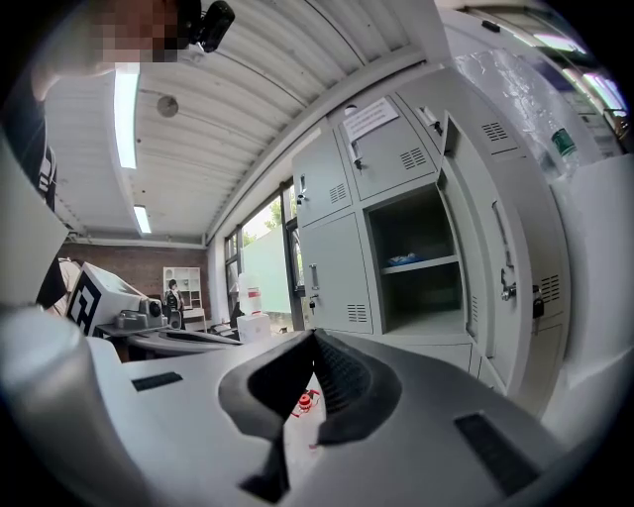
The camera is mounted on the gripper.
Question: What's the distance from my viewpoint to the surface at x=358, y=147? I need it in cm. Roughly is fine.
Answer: 50 cm

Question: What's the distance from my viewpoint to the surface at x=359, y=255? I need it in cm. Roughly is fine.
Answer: 49 cm

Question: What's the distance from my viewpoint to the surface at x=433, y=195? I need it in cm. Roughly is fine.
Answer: 44 cm

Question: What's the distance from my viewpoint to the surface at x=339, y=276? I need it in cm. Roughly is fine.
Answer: 54 cm

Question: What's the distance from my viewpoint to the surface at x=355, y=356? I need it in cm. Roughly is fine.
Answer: 7 cm

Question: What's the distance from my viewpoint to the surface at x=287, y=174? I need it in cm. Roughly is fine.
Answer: 188 cm

